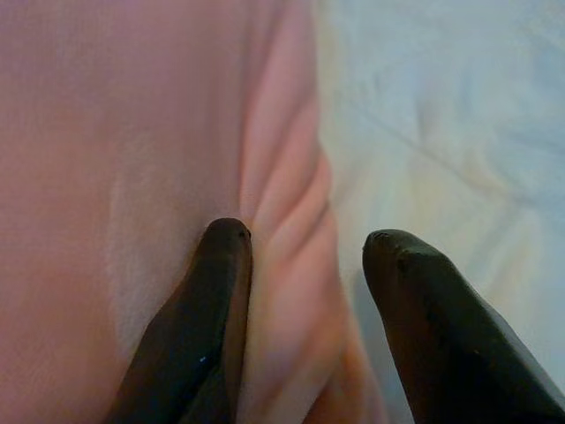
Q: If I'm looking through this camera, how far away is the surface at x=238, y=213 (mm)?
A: 110mm
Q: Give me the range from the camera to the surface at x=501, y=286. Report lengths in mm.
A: 121mm
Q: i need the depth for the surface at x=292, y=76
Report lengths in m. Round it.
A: 0.14m
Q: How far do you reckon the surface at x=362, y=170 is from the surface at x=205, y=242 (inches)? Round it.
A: 4in
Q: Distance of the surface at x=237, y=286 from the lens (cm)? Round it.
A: 7cm
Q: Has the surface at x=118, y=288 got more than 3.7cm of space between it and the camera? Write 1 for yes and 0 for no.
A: 1
